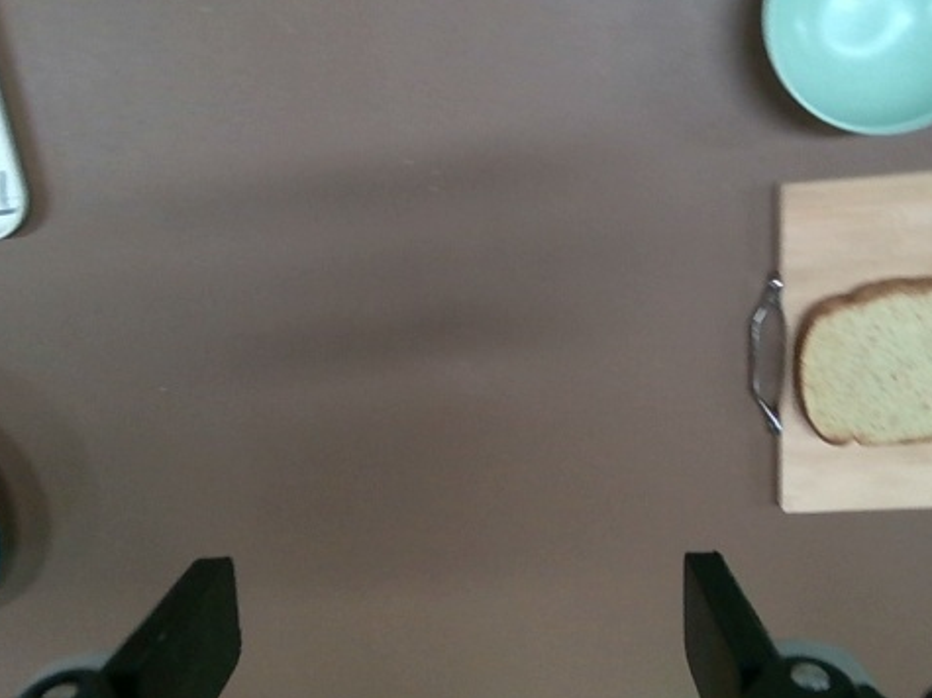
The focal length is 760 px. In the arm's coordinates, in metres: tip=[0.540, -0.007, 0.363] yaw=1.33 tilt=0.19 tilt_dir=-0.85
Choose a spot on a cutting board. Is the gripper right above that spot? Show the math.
Cutting board: at (850, 232)
Where the gripper would land: (549, 233)
Gap right in the image ≈ 0.194 m
Gap up in the image ≈ 0.004 m
Image right, in the arm's axes = (cos(yaw), sin(yaw)) = (cos(1.33), sin(1.33)) = (0.238, 0.971)
Image up, in the arm's axes = (-sin(yaw), cos(yaw)) = (-0.971, 0.238)
Move = gap right × image right + gap up × image up = 0.194 × (0.238, 0.971) + 0.004 × (-0.971, 0.238) = (0.042, 0.189) m
New position = tip + move = (0.540, -0.007) + (0.042, 0.189) = (0.582, 0.182) m
Distance to move = √(0.042² + 0.189²) = 0.194 m
Lined up (within 0.02 m)? 0.194 ≥ 0.02, so no
